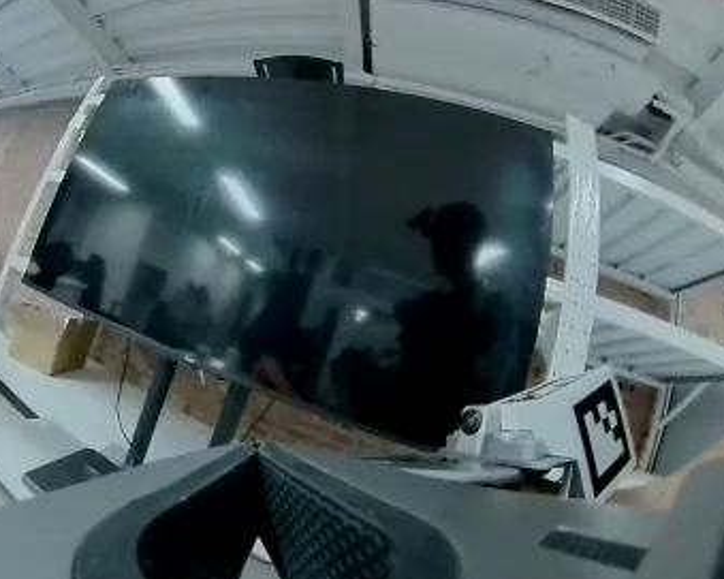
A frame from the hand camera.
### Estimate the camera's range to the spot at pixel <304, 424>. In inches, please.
52.5 inches

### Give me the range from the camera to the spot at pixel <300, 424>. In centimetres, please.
133.3 centimetres

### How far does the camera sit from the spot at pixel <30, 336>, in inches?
31.8 inches

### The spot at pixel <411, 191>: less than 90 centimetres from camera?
yes

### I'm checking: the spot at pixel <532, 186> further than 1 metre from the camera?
no

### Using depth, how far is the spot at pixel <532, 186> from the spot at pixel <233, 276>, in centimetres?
62.6 centimetres

